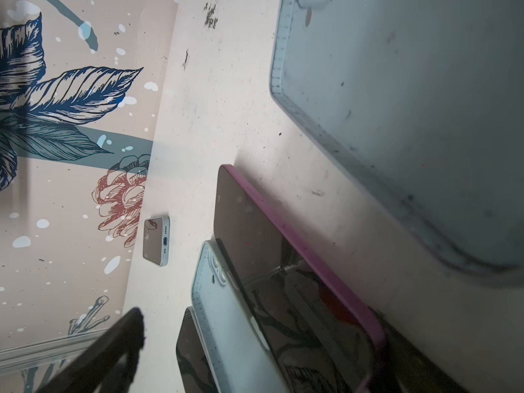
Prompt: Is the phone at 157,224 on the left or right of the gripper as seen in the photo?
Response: Left

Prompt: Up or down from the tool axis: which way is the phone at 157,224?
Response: Down

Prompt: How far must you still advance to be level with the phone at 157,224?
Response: About 25 centimetres

